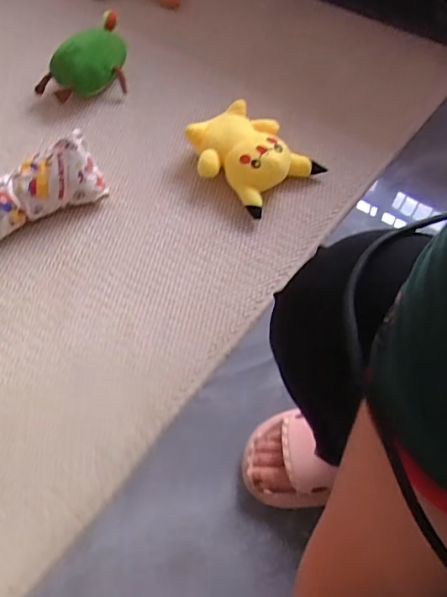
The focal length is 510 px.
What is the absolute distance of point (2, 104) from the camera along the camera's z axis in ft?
3.52

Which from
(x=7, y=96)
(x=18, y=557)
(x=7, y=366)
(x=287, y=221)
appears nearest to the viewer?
(x=18, y=557)

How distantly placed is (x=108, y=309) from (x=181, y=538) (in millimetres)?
354

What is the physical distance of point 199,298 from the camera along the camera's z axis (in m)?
0.81

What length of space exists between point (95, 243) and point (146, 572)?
51.4 centimetres

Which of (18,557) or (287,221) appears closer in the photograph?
(18,557)

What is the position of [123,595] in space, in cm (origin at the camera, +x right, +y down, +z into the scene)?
(-11.5, 34.1, 58.2)

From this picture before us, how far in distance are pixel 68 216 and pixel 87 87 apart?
0.38 m

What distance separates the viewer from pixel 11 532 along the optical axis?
0.63 meters

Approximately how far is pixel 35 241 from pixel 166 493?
471mm

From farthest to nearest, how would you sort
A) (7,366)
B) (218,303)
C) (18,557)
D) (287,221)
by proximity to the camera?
1. (287,221)
2. (218,303)
3. (7,366)
4. (18,557)

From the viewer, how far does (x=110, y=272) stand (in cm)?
83.6

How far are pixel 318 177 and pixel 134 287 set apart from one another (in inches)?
16.15

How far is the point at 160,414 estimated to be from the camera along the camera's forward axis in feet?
2.22

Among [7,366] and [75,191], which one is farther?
[75,191]

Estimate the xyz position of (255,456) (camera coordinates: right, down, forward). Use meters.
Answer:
(0.041, 0.204, 0.658)

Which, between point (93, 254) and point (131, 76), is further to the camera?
point (131, 76)

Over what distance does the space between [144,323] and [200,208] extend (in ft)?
0.83

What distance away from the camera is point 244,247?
0.87m

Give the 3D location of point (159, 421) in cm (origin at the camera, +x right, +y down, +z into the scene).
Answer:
(-8.5, 16.3, 66.8)

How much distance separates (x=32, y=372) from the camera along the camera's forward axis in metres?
0.73

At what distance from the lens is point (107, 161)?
96.1 cm

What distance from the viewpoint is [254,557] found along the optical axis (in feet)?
2.02
